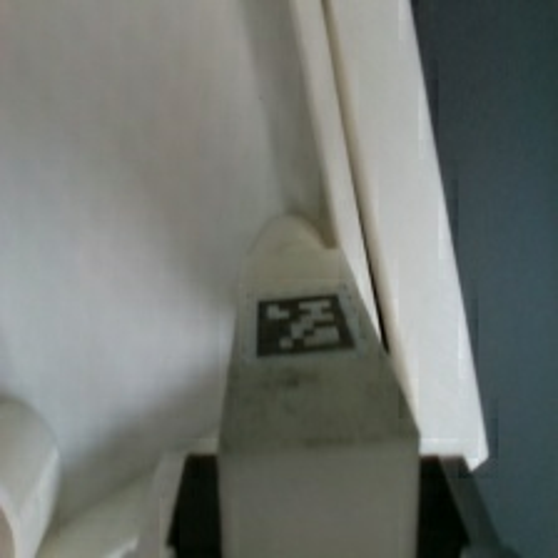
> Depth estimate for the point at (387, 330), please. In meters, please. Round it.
0.12 meters or so.
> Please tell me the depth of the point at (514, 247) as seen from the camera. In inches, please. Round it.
Estimated at 6 inches.
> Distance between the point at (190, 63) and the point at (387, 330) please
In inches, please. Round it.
It's about 3 inches.
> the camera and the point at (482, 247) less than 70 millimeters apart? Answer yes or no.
No
